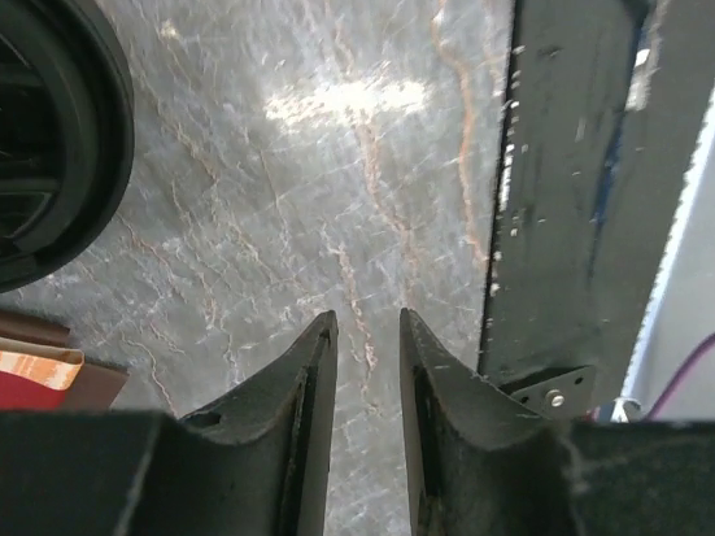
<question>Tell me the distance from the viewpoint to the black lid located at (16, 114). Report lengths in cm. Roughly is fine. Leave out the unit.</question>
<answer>11</answer>
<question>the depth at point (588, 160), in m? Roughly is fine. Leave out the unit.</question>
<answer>0.24</answer>
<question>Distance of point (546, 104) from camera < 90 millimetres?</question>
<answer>No</answer>
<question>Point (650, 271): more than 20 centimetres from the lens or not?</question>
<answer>Yes</answer>
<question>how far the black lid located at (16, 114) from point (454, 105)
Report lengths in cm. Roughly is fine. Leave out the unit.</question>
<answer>15</answer>
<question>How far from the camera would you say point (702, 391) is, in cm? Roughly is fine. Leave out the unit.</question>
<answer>40</answer>
